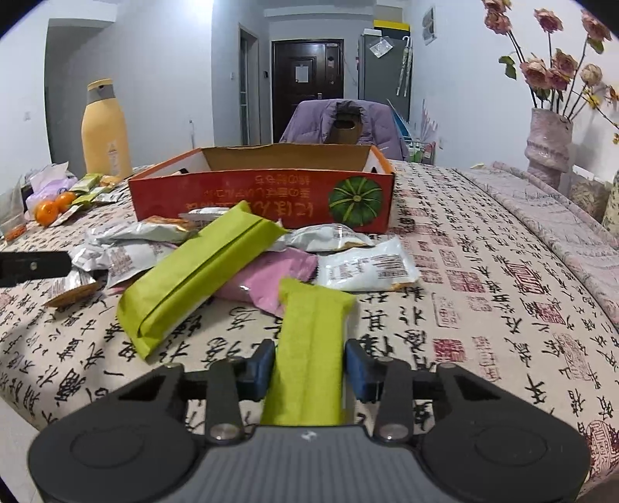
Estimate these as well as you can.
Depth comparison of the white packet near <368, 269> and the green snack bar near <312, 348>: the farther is the white packet.
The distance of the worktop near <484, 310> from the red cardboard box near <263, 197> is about 24.5 cm.
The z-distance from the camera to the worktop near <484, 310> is 20.4 cm.
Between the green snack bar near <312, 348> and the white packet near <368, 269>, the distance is 11.3 cm.
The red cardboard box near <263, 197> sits 30.4 cm from the camera.
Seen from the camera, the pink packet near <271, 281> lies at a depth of 21.1 cm.
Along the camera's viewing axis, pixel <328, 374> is 11.9 cm out.
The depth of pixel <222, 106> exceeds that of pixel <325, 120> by 145.0 cm.
